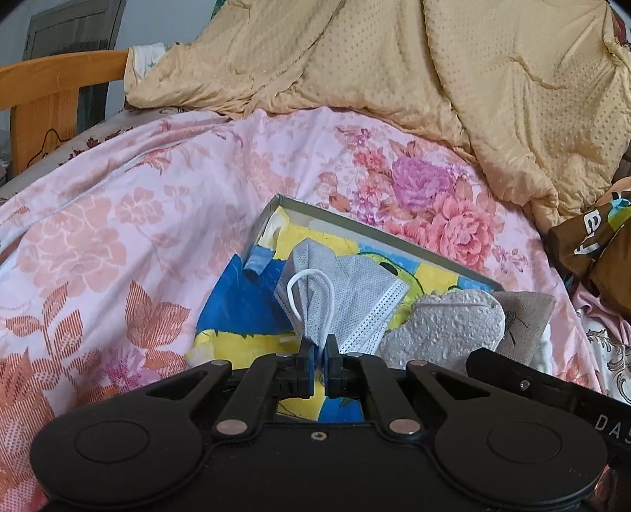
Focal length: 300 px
- From where this photo was taken, how far away is the surface at column 493, row 314? Answer in a sentence.
- The depth of the surface at column 493, row 314 is 147 mm.
- Point to a big tan quilt, then give the depth in millimetres.
- column 394, row 67, 505 mm
- What's the distance between the grey face mask at column 343, row 287 and the surface at column 534, row 349? Answer in a sentence.
- The real-world distance between the grey face mask at column 343, row 287 and the surface at column 534, row 349 is approximately 147 mm.
- What is the true 3D distance from the surface at column 236, row 140 to the shallow grey box at column 378, row 232? Answer in a sentence.
- As the crow flies, the surface at column 236, row 140 to the shallow grey box at column 378, row 232 is 203 mm.
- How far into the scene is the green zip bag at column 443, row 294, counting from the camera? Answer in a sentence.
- I don't see any green zip bag in this image.
- How far do you reckon the surface at column 209, row 236 is from the surface at column 500, row 285? Answer in a sentence.
- The straight-line distance between the surface at column 209, row 236 and the surface at column 500, row 285 is 390 mm.
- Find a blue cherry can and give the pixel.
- The camera can't see the blue cherry can from here.
